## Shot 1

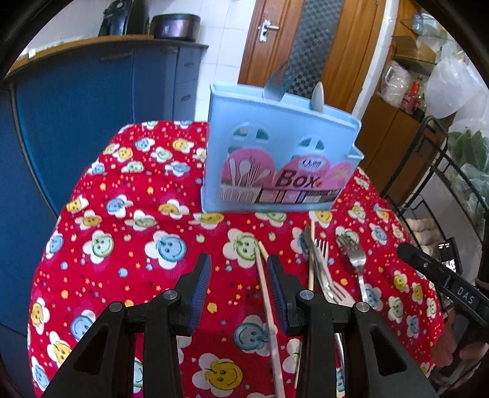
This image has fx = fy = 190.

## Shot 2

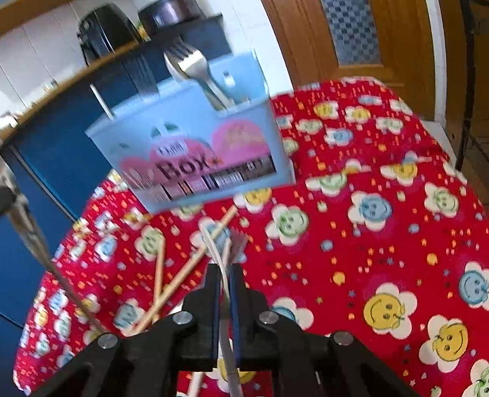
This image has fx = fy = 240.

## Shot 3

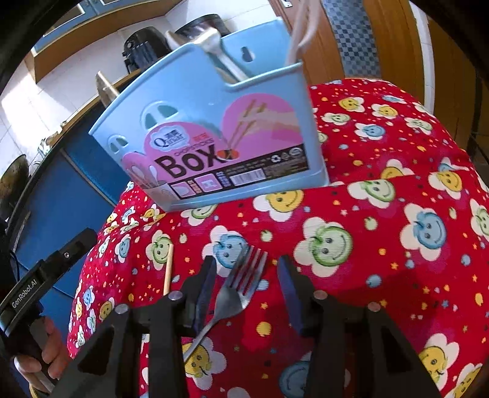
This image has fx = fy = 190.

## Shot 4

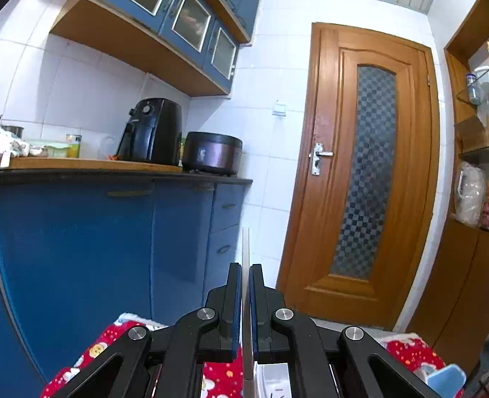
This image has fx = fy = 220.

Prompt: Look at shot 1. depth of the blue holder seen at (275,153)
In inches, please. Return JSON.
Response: {"result_in": 6.5}

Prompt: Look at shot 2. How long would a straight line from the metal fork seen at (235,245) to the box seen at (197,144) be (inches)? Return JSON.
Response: {"result_in": 3.8}

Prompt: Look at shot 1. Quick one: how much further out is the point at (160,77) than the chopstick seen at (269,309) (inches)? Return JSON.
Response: {"result_in": 20.1}

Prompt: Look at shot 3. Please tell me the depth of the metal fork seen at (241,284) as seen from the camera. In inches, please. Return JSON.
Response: {"result_in": 4.8}

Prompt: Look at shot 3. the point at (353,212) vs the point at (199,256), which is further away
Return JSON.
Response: {"result": "point at (199,256)"}

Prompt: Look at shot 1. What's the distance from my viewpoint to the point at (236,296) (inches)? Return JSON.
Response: {"result_in": 6.2}

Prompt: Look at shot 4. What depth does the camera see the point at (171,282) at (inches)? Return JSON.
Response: {"result_in": 30.0}

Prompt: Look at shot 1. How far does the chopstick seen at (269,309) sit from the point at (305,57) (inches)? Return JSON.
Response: {"result_in": 54.9}

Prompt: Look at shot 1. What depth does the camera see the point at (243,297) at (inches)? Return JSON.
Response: {"result_in": 6.2}

